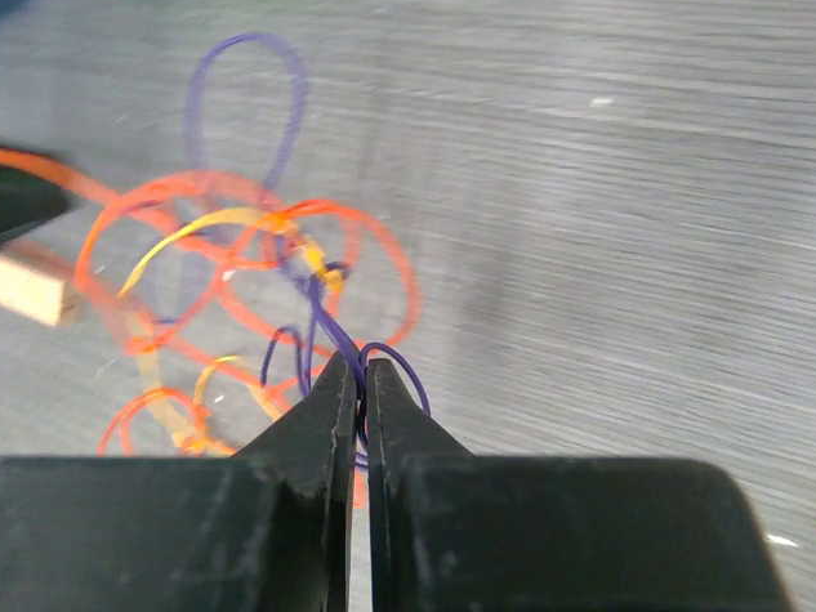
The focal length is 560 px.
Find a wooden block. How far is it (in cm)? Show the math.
Location: (22, 280)
Opposite edges: (12, 311), (39, 250)
Size in pixels = √((39 − 12)² + (311 − 250)²) = 67 px
Physical size ≈ 3.6 cm
Depth = focal length × physical size ÷ size in pixels = 560 × 3.6 ÷ 67 = 30.1 cm
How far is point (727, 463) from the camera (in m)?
0.198
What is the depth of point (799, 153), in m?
0.179
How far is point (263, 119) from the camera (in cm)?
24.6
